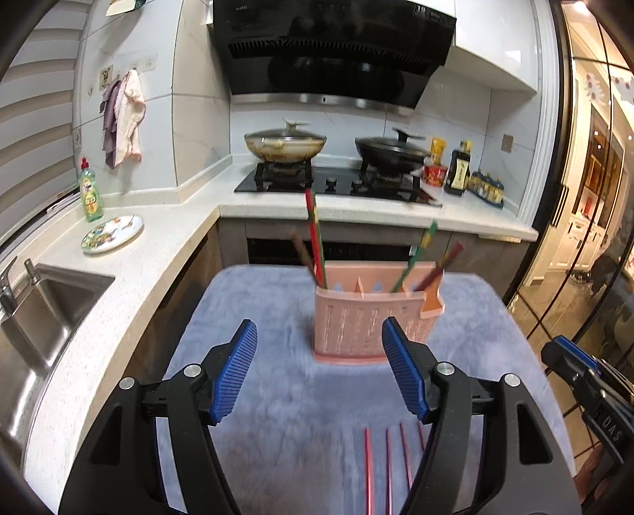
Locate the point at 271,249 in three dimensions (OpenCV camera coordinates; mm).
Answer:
(-155, -26, 803)

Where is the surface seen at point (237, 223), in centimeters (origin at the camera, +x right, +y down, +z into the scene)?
(-25.3, -10.6, 73.8)

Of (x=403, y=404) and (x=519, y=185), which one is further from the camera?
(x=519, y=185)

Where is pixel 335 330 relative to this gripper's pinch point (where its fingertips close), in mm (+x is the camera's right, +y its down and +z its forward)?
(24, 64, 183)

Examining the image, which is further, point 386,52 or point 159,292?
point 386,52

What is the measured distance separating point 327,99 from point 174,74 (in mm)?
713

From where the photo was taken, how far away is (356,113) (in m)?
1.058

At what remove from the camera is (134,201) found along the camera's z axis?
0.654m

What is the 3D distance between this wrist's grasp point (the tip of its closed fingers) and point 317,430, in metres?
0.228

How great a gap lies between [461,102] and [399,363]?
1.490 m

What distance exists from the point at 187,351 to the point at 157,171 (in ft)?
1.938

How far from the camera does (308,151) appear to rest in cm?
81.7

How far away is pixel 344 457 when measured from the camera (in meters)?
0.225

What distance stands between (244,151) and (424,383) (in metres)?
1.302

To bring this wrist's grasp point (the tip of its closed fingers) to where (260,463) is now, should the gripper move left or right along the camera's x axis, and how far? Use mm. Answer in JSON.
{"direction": "left", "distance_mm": 69}

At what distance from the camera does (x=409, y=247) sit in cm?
81.3

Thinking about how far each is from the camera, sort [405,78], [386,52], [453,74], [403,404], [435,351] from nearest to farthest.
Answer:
[403,404]
[435,351]
[386,52]
[405,78]
[453,74]

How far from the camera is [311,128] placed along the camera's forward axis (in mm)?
1098

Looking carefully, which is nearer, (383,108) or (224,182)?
(224,182)

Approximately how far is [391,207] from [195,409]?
790 millimetres

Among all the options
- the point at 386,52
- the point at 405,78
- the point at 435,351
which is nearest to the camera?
the point at 435,351

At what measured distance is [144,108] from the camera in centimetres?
49.6

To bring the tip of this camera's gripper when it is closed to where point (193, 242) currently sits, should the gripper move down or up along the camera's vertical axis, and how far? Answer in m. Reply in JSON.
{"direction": "up", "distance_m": 0.069}

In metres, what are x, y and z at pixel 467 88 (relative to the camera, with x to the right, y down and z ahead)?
(0.844, -0.953, 0.931)

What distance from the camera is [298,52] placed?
0.736m

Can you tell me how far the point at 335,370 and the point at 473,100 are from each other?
151.4 centimetres

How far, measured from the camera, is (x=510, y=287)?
0.970 meters
